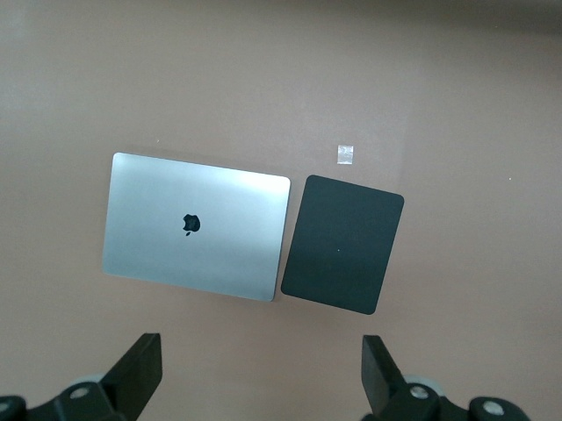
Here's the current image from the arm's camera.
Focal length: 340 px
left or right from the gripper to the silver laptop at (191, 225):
left
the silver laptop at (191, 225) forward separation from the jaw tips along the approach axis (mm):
405
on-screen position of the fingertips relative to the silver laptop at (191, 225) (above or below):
below
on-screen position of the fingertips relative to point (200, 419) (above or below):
above
